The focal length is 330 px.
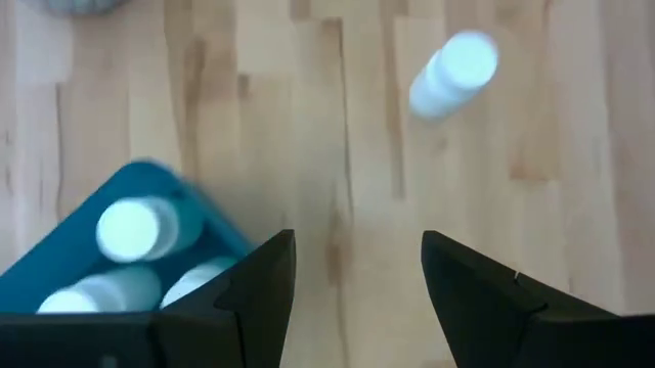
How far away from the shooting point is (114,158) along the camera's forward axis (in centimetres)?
26.3

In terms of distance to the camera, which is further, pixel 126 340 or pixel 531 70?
pixel 531 70

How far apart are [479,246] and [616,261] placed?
0.117 metres

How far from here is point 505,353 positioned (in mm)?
64

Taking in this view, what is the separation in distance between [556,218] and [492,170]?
6.7 centimetres

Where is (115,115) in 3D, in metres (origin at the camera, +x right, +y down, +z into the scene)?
(-0.173, -0.058, 0.265)

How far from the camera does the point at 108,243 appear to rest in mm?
188

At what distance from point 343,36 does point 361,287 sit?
0.680 feet

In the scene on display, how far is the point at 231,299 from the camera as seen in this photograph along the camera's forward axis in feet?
0.206

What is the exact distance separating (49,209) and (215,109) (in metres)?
0.152

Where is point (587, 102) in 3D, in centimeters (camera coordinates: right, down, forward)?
(22.0, -7.2, 27.9)

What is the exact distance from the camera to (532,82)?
0.279 metres

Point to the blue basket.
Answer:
[97, 256]

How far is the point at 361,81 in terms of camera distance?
0.898 feet

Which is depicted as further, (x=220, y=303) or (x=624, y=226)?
(x=624, y=226)

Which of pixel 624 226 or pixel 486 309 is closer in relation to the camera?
pixel 486 309

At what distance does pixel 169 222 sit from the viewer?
20.0cm

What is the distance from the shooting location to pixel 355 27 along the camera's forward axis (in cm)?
27.6
